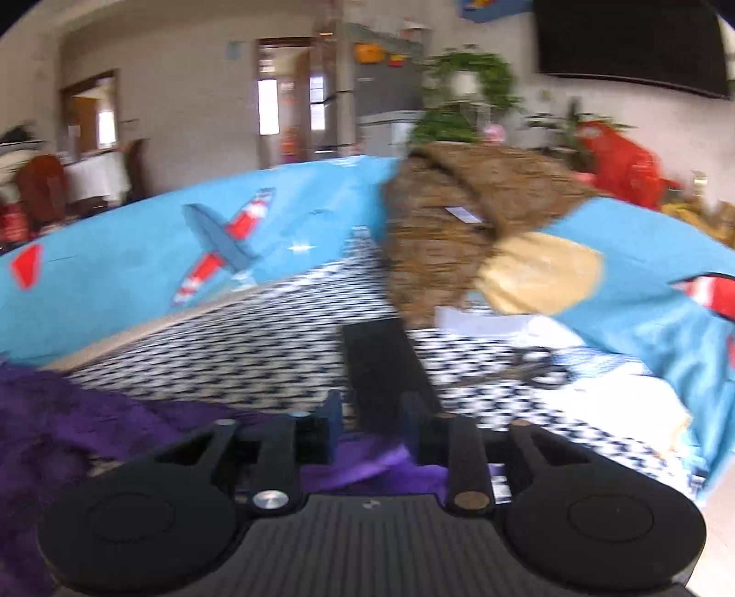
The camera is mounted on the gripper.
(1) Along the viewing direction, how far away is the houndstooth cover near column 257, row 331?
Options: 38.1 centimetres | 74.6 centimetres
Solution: 38.1 centimetres
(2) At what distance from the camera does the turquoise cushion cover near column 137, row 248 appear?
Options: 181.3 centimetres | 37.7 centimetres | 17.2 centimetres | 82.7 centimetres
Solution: 37.7 centimetres
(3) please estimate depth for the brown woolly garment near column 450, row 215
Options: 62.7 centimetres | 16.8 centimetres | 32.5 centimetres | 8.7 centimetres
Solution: 32.5 centimetres
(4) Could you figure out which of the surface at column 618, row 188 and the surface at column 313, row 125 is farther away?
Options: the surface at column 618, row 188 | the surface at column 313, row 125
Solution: the surface at column 313, row 125
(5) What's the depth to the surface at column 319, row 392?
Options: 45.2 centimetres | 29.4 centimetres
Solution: 29.4 centimetres
